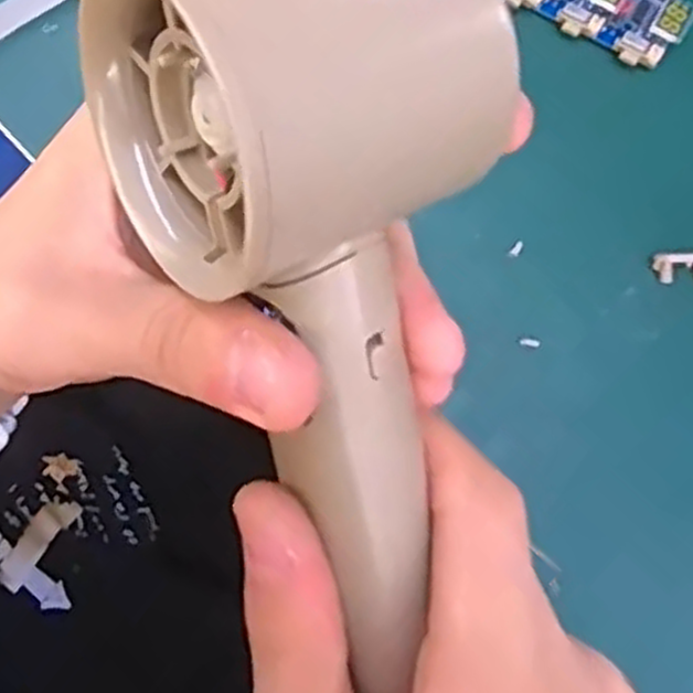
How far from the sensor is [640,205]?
0.973 ft

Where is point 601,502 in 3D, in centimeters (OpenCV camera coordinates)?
(7.7, 4.4, 29.2)

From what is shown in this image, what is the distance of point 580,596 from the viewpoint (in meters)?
0.289

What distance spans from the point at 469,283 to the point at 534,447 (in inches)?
2.14

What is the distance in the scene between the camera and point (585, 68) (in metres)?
0.296

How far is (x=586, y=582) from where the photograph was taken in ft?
0.950

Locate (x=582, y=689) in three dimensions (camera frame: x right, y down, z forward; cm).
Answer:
(4.1, 5.9, 17.6)

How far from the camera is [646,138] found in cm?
29.7

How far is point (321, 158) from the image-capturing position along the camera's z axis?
0.130 m

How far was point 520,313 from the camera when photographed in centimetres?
29.2

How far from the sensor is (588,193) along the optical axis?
296 mm

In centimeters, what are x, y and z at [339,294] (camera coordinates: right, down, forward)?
(-0.2, -1.0, 14.7)

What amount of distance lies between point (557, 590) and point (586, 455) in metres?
0.041

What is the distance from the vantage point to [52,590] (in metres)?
0.381

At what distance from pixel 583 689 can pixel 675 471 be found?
13.4 centimetres

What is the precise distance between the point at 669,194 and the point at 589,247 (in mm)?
32
